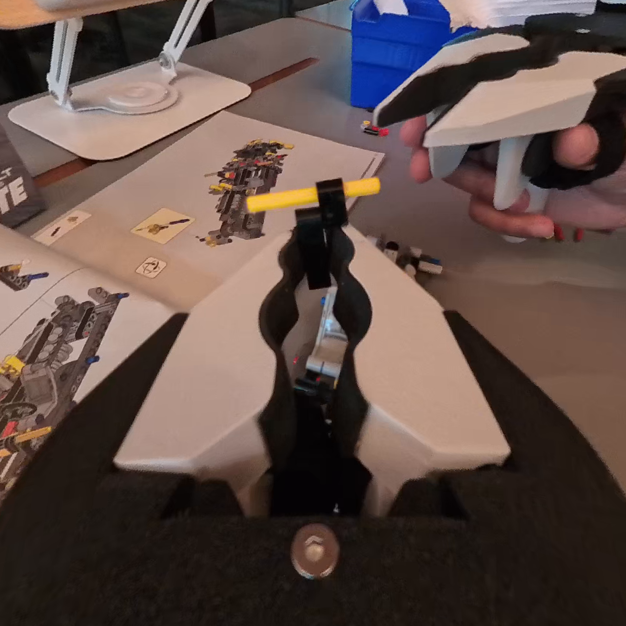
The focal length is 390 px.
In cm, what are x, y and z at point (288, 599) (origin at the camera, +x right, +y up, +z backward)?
(-0.3, -3.3, -4.9)

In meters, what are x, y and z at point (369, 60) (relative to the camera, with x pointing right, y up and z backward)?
(0.062, 0.277, -0.404)

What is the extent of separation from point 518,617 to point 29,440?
0.21 metres

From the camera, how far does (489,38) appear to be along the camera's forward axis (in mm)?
180

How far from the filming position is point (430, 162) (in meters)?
0.19

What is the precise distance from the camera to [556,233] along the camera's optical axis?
31.7 cm

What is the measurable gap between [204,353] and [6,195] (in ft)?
0.95

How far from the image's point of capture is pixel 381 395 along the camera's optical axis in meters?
0.08

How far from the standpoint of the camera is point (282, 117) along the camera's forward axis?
42.7cm

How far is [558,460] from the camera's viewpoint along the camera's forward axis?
6.6cm

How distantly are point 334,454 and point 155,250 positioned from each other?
19.0 cm

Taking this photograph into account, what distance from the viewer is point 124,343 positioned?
0.22 m

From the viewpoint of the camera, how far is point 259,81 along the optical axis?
0.49 metres

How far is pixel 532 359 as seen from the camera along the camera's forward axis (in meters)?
0.24

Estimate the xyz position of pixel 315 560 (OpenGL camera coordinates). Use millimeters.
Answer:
(0, -33, -56)
